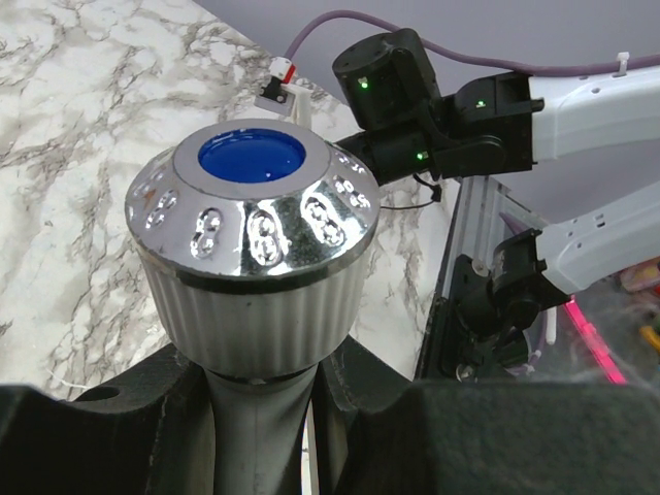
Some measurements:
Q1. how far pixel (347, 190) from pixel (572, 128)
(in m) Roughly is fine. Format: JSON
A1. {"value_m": 0.35}

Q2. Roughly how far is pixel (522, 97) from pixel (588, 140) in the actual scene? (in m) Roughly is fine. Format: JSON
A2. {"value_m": 0.06}

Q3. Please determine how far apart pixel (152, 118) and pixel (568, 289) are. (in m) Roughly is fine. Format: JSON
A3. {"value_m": 0.51}

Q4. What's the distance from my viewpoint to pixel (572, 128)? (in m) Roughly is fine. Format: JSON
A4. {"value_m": 0.36}

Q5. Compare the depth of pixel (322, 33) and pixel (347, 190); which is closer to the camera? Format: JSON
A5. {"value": "pixel (347, 190)"}

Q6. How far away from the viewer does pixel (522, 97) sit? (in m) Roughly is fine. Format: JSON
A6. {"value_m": 0.37}

